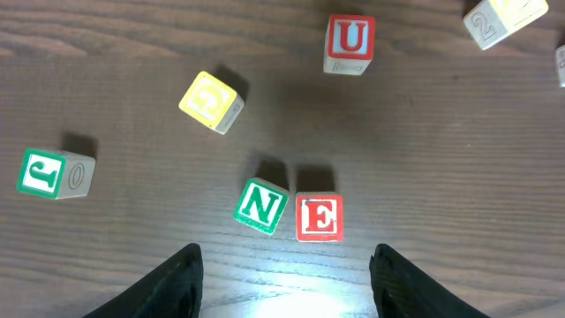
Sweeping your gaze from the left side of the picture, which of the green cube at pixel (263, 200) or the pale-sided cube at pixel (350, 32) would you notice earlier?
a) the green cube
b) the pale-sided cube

a)

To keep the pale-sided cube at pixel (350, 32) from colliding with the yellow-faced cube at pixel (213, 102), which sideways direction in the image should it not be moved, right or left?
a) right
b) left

b)

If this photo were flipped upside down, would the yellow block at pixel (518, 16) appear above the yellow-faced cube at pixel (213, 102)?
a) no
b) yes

a)

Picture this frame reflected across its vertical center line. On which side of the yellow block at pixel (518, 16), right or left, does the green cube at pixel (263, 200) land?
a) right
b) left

a)

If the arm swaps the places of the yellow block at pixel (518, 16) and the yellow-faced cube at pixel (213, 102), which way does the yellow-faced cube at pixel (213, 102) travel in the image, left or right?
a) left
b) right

b)

